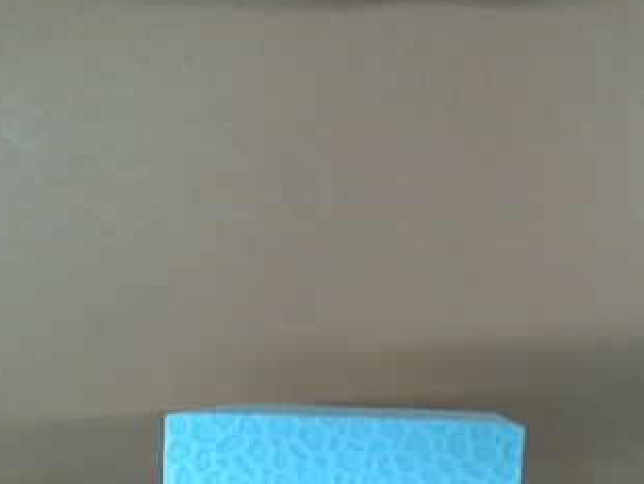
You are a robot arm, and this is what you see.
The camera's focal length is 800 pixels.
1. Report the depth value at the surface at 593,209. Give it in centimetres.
~22.2 cm
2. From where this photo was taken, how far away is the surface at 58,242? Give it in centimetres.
~22.2 cm
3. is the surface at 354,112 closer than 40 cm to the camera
yes
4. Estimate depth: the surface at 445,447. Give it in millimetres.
~128 mm
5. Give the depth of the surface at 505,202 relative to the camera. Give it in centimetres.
~22.2 cm
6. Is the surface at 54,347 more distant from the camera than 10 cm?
yes
